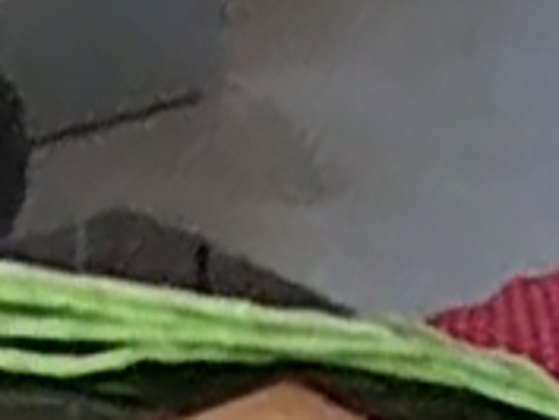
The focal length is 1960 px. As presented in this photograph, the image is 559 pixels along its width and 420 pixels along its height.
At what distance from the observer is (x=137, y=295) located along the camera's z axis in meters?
0.862

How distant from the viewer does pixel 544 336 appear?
4.133 ft

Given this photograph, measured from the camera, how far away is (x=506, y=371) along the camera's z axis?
852 millimetres

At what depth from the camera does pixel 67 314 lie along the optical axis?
861 millimetres

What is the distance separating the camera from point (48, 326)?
2.827ft
